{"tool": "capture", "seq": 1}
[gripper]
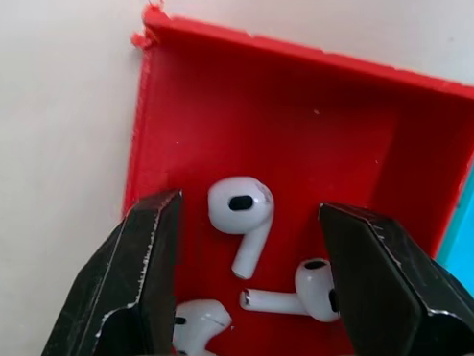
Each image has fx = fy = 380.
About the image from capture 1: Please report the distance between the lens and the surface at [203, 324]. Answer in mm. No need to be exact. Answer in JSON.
{"answer_mm": 105}
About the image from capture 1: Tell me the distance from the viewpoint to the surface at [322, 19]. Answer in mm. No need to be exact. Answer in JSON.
{"answer_mm": 100}
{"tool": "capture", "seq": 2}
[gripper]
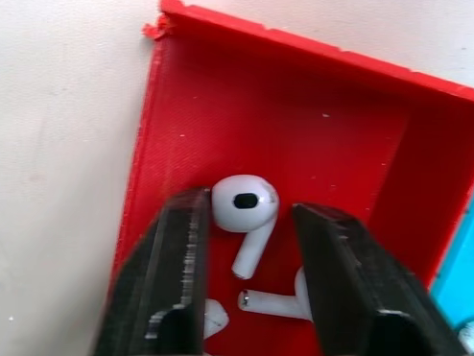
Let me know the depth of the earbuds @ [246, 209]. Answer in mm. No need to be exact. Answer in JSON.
{"answer_mm": 94}
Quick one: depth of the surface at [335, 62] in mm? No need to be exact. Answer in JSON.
{"answer_mm": 73}
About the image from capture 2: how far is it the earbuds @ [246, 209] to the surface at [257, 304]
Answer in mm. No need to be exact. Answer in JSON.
{"answer_mm": 33}
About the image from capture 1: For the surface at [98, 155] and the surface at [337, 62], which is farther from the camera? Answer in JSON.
{"answer": "surface at [98, 155]"}
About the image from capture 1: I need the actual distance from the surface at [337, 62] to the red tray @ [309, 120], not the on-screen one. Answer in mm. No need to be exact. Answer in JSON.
{"answer_mm": 32}
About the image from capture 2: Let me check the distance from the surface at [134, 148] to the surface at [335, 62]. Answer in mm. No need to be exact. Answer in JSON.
{"answer_mm": 54}
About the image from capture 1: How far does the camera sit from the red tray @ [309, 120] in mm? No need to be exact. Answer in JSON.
{"answer_mm": 104}
